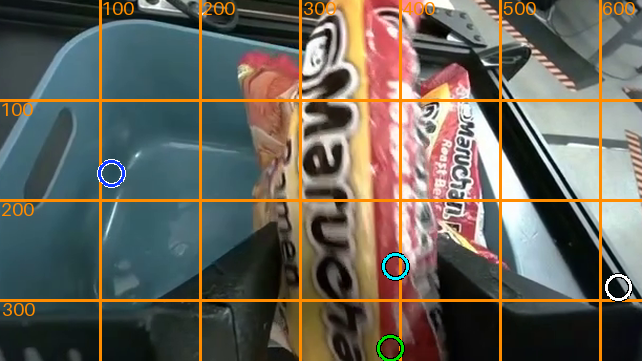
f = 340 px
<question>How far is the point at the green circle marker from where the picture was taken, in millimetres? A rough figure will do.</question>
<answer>72 mm.</answer>
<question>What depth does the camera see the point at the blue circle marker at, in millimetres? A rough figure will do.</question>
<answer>177 mm.</answer>
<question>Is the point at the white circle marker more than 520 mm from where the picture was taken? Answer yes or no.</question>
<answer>No.</answer>
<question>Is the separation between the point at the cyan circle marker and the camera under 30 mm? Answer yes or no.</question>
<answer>No.</answer>
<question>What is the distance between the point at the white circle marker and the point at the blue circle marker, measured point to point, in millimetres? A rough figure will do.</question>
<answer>315 mm.</answer>
